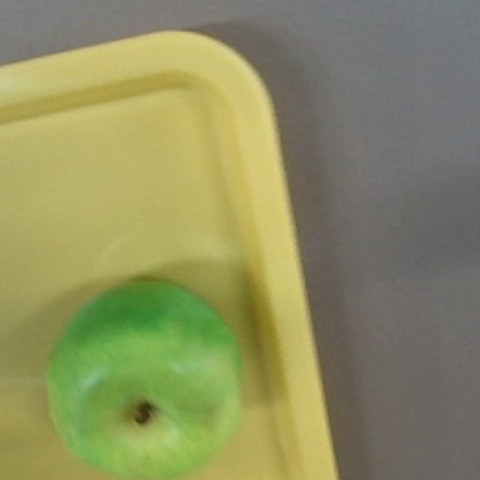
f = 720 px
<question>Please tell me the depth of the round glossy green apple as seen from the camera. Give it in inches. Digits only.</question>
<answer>10.6</answer>
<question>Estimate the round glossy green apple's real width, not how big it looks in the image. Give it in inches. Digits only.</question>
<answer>3.0</answer>
